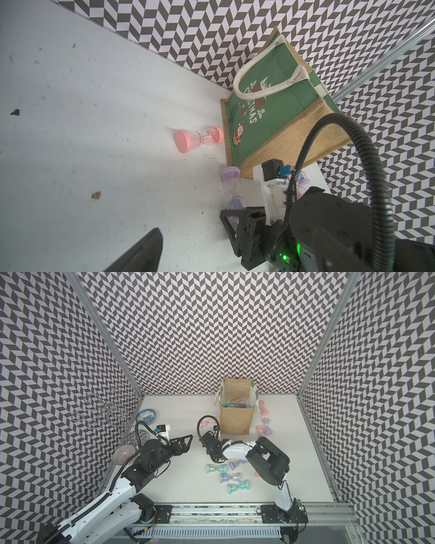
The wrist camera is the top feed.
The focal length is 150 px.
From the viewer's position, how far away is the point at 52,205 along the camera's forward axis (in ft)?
0.59

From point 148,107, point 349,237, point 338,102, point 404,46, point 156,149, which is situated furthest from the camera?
point 338,102

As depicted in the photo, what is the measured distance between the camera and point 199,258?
24.3 cm

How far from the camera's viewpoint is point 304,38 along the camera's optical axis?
0.49 meters

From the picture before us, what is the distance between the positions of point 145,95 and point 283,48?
0.30 metres

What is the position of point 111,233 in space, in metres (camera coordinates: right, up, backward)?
(-0.149, -0.114, -0.198)

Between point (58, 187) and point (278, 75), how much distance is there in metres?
0.38

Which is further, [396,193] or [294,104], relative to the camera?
[396,193]

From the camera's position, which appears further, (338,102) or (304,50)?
(338,102)

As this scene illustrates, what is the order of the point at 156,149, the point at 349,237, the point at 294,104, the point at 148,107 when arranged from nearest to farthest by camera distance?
the point at 349,237 → the point at 294,104 → the point at 156,149 → the point at 148,107

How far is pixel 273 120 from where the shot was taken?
29.3cm

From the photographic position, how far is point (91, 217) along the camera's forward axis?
7.66 inches

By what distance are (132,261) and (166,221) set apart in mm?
195

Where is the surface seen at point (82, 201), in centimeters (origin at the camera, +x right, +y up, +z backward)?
(-18.7, -7.5, -19.7)

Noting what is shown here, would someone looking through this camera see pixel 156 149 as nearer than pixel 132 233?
No

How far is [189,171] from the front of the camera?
0.31 m

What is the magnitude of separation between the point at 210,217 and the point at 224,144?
0.17 metres

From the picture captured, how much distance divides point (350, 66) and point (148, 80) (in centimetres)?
76.0

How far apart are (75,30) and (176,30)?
21.4 centimetres

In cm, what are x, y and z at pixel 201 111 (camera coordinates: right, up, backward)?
(-6.1, 7.5, -41.2)

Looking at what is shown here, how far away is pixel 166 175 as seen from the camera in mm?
276

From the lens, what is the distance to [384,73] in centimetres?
63.1

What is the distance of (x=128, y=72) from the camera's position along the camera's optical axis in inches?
13.19
